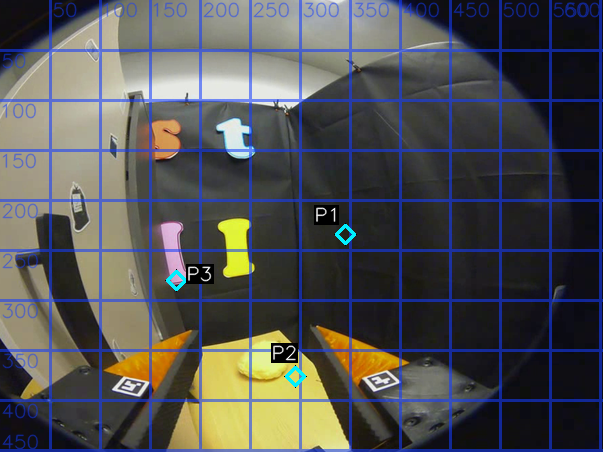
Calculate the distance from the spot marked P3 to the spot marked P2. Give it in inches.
About 18.3 in

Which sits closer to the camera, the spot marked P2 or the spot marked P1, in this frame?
The spot marked P2

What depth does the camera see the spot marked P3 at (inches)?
About 22.0 in

